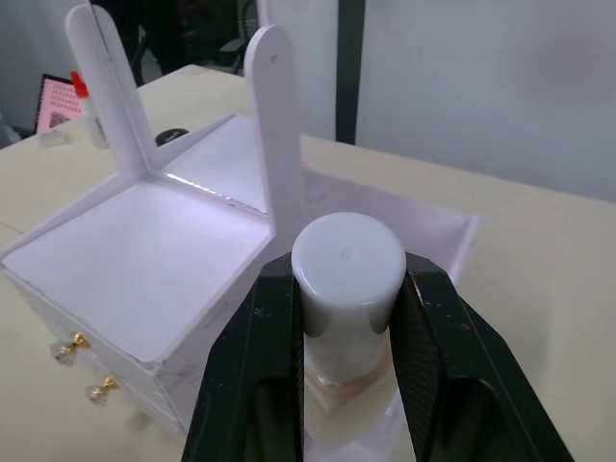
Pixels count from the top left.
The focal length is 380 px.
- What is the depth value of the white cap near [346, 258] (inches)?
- 3.2 in
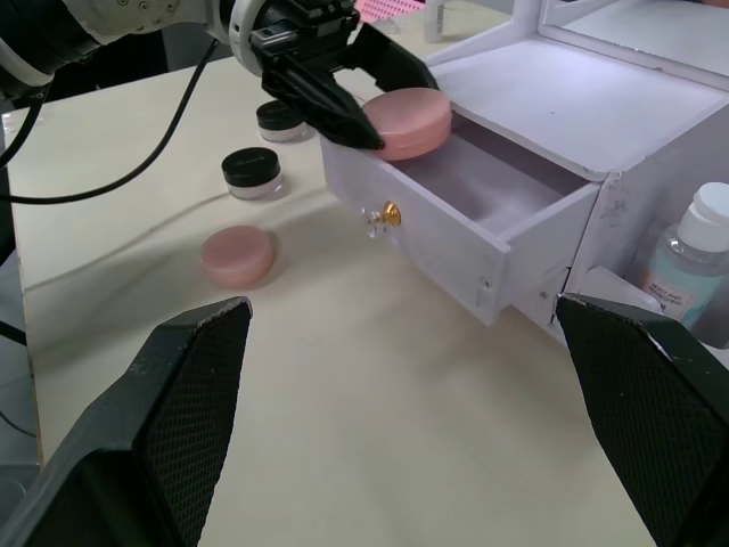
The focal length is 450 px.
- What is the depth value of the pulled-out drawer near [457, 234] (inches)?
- 8.0 in
